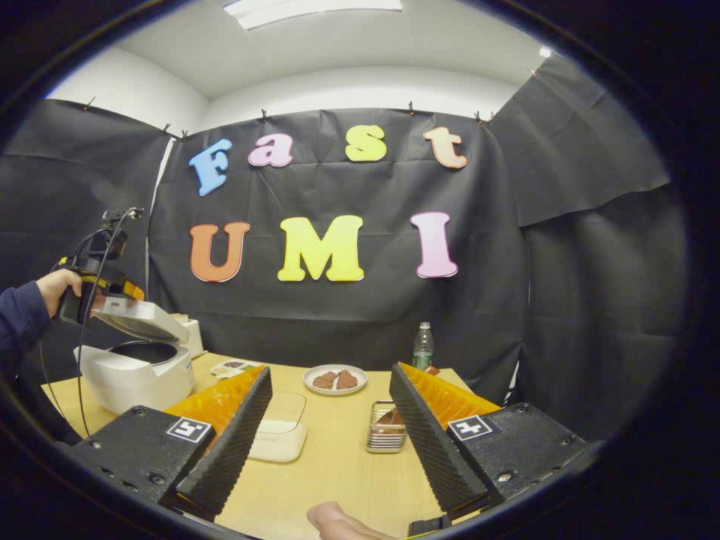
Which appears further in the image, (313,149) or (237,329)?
(313,149)

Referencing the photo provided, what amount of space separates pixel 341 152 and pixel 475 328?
1.065 meters

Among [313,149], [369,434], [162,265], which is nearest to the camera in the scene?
[369,434]

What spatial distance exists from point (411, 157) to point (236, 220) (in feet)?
2.864

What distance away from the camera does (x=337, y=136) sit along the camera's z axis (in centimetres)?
101.4

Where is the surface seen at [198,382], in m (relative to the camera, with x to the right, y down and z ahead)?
(-0.480, 0.397, 0.531)

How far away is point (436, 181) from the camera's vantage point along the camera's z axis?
97.8 centimetres

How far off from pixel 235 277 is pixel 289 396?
0.625m

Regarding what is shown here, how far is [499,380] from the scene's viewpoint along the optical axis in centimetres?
86.9

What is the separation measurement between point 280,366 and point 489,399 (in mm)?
982

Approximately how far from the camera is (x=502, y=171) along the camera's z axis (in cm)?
95.9

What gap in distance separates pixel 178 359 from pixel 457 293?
0.966m

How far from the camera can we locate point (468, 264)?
3.013 feet

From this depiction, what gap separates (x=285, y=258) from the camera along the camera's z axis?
3.142 ft

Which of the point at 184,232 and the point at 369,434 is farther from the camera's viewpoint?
the point at 184,232

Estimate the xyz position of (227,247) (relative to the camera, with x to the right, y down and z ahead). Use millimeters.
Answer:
(-577, -118, 934)

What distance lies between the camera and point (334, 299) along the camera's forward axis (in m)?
0.919

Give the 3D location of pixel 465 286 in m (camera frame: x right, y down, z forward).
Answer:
(0.432, 0.075, 0.909)

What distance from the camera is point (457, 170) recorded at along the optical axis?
0.983 m

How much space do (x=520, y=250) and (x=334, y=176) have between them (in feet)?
3.014

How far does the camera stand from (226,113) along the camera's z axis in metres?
1.054

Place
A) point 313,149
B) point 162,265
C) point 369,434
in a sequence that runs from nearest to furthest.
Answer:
point 369,434
point 162,265
point 313,149

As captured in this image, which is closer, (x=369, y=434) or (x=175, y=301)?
(x=369, y=434)
